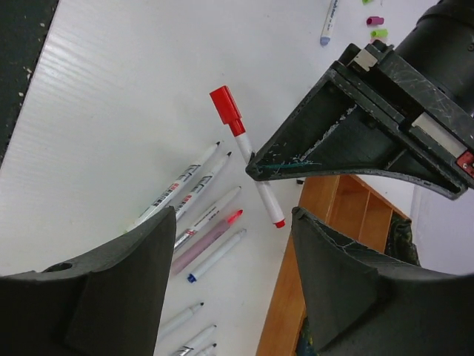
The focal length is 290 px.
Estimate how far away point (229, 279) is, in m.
0.322
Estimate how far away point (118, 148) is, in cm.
24.2
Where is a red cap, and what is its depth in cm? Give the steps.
Location: (221, 96)
Edge pixels: (217, 89), (239, 134)
Size in pixels = √((239 − 217)² + (134 − 89)²) = 50 px
Physical size ≈ 3.3 cm
Depth = focal length × physical size / size in pixels = 290 × 3.3 / 50 = 19.1 cm
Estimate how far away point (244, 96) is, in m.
0.326
